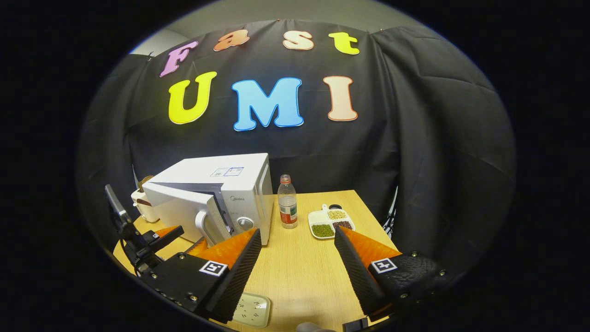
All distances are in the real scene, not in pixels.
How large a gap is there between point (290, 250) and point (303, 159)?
0.46m

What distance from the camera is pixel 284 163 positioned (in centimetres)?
70.2

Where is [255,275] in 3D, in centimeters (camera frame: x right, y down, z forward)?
(-11.0, 32.3, 28.6)

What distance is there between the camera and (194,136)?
2.040 ft

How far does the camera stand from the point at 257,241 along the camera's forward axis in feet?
0.43

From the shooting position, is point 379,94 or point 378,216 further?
point 378,216

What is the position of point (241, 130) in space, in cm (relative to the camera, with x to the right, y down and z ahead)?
(-26.0, -20.9, 64.9)

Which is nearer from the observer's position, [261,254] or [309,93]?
[261,254]

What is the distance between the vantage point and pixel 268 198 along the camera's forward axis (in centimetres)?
49.7

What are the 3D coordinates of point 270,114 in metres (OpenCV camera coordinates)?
(-0.121, -0.290, 0.640)

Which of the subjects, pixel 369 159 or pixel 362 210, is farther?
pixel 369 159

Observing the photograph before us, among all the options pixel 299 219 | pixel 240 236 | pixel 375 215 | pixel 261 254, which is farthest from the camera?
pixel 375 215

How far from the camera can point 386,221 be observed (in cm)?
83.8

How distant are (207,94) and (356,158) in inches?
34.73

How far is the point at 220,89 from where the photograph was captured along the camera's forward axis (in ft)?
1.88

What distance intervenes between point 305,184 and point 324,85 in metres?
0.59

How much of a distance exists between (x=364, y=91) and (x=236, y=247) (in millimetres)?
885

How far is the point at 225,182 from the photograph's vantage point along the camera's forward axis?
0.33m

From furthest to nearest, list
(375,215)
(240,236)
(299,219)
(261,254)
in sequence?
(375,215), (299,219), (261,254), (240,236)

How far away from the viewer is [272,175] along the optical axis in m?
0.71

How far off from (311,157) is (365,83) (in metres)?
0.58

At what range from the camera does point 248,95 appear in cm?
60.3

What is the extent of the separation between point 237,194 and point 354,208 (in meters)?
0.48
